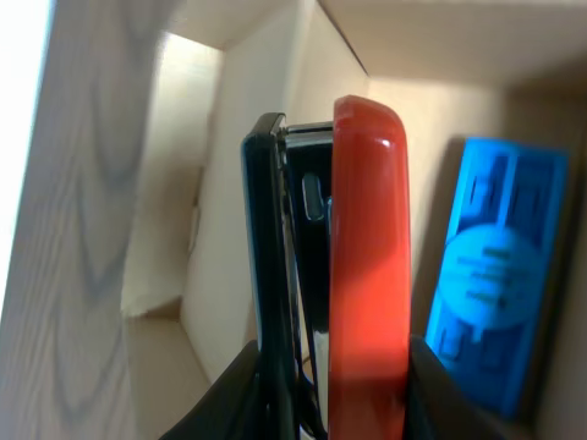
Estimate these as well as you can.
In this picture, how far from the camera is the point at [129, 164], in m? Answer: 0.326 metres
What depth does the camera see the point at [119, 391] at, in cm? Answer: 32.8 centimetres
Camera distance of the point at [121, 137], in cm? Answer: 33.0 centimetres
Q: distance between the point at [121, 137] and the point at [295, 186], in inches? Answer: 11.6 inches
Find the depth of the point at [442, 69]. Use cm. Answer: 21.4 centimetres
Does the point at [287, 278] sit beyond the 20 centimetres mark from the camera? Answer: no
